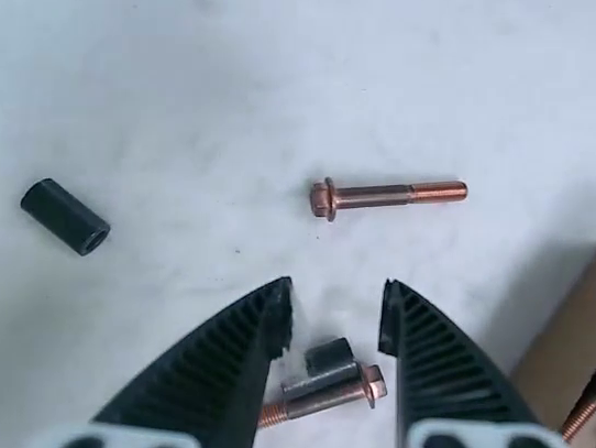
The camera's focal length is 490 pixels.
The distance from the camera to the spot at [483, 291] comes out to 22.8 cm.
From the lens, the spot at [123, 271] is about 22.6 cm away.
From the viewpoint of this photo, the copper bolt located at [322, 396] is 21.4 cm away.
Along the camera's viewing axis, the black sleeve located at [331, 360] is 21.2 cm out.
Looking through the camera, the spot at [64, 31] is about 22.8 cm away.
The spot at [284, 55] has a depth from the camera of 22.8 cm.
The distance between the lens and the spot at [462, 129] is 22.9 cm.
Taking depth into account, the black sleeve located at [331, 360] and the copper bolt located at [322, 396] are 1.7 cm apart.
